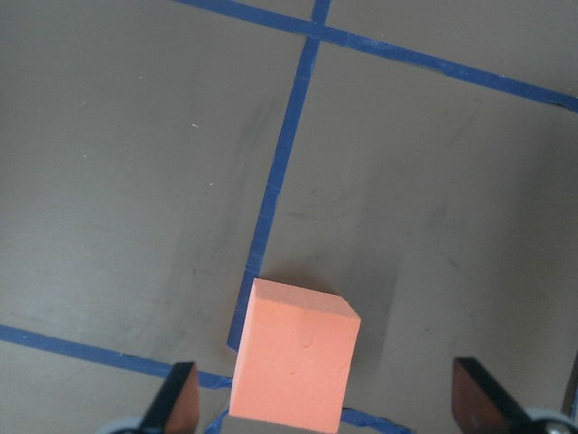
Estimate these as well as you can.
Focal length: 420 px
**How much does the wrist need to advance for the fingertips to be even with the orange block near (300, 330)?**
2.3 inches or so.

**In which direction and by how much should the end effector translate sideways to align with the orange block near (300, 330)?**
Approximately 0.3 inches to the left.

